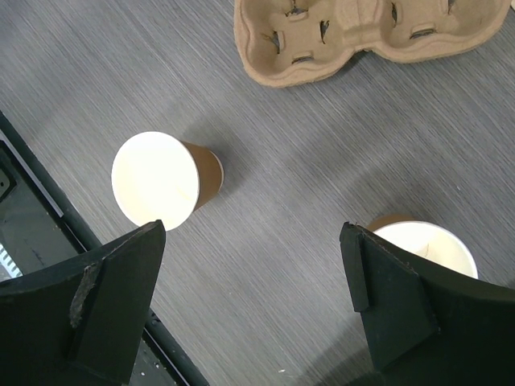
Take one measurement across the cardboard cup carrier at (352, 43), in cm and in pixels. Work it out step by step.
Physical span ≈ 19.5 cm
Edge pixels: (236, 43), (481, 43)
Apparent span = 481 − 236 = 245 px
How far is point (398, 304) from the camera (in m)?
0.093
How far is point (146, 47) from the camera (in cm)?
36.0
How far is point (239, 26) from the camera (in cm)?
27.9
